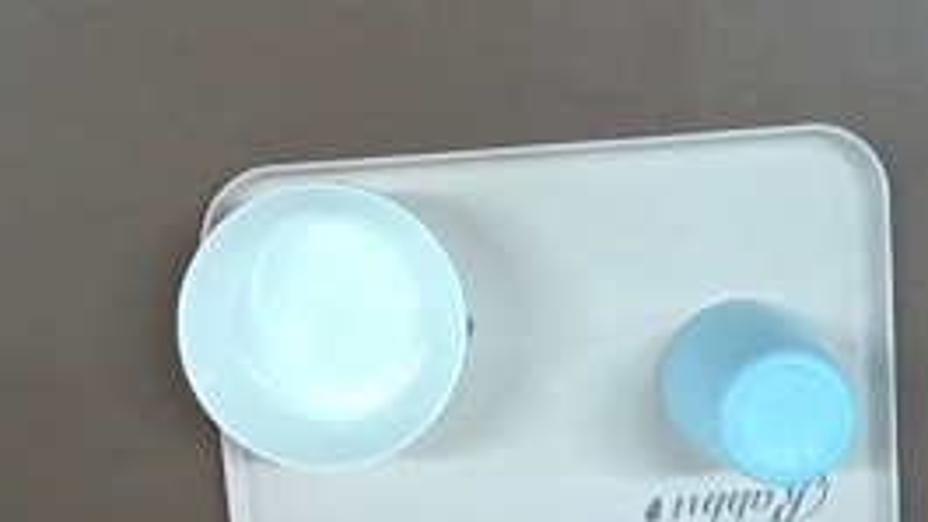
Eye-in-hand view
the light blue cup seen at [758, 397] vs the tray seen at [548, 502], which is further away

The tray.

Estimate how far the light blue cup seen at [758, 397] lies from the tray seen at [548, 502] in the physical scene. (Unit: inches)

5.2 inches.

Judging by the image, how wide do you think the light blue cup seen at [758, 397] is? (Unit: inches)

2.5 inches.

